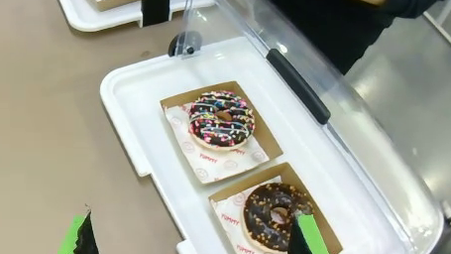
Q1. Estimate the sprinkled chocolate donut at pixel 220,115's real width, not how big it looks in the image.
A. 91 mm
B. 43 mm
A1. A.

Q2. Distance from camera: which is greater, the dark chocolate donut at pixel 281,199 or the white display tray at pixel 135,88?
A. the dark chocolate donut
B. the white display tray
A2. B.

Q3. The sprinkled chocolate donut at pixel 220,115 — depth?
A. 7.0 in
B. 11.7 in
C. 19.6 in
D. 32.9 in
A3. C.

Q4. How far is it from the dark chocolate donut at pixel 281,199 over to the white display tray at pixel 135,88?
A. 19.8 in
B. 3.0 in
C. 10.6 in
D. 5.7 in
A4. C.

